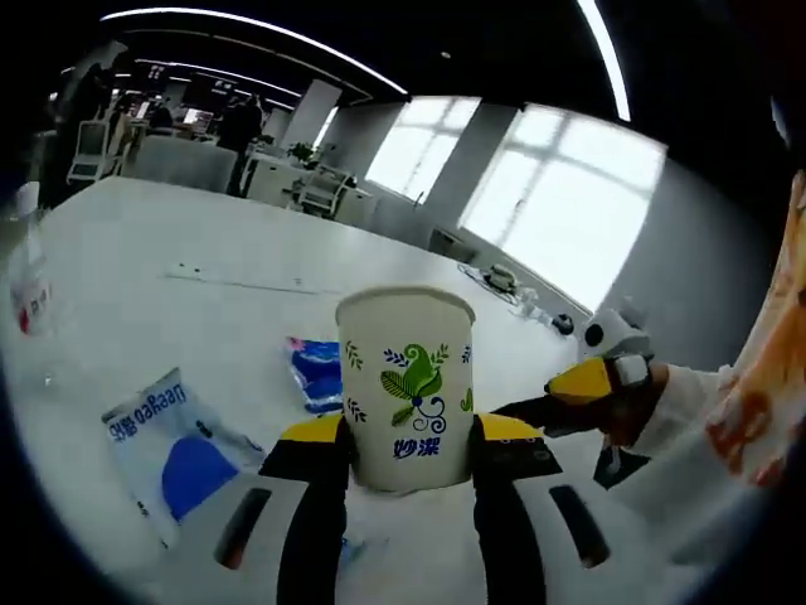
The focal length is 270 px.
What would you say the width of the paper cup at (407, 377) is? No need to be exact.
Roughly 2 inches

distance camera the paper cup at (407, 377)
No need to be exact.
Roughly 4 inches

